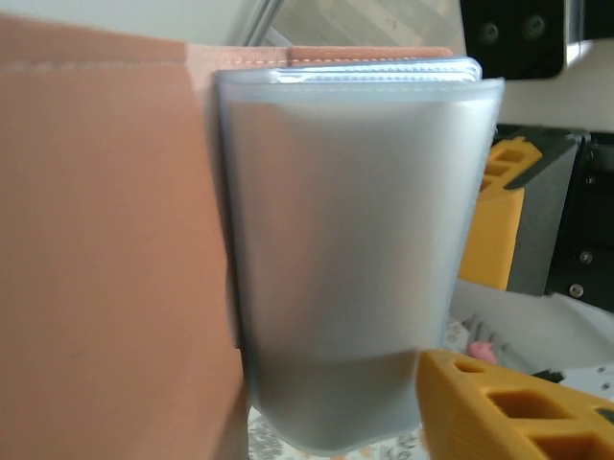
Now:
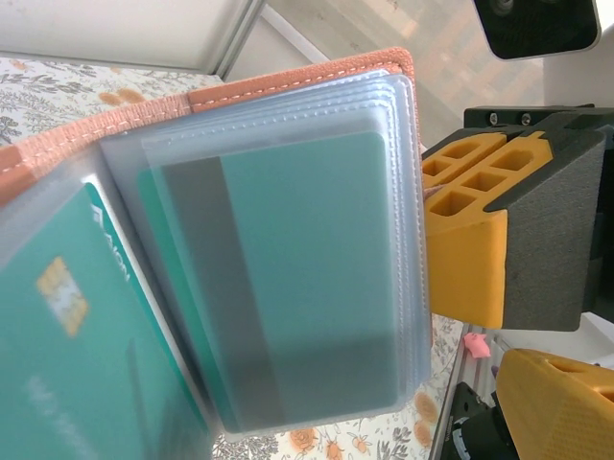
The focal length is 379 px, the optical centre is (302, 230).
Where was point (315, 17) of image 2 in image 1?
[317, 38]
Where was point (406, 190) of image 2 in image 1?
moved
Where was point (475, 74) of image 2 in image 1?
hidden
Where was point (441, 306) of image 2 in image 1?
moved
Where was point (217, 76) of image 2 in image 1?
hidden
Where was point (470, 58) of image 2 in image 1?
hidden
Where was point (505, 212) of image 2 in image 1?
moved
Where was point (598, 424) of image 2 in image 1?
on the gripper
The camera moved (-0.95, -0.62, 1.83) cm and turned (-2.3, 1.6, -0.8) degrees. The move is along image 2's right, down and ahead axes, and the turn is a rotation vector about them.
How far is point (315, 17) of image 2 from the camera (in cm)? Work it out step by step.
Same point in image 1: (317, 38)
Lens distortion: small
With the camera's turn undone = (317, 38) rotated by (2.3, -1.6, 0.8) degrees = (309, 19)
Shift in x = 309 - 315 = -6 px, too small to triangulate
Estimated depth: about 77.7 cm
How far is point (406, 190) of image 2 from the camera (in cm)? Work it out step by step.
Same point in image 1: it moved, so can't triangulate
Estimated depth: about 8.2 cm
